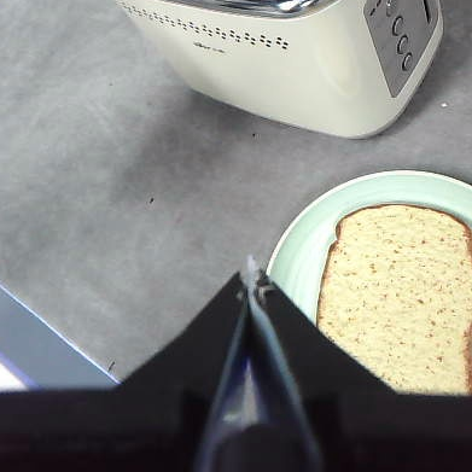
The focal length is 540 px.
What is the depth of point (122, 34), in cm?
69.0
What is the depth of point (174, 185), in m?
0.547
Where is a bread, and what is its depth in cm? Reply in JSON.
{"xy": [401, 279], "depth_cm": 39.4}
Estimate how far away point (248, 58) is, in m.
0.421
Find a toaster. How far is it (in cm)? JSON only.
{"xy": [298, 18], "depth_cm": 34.4}
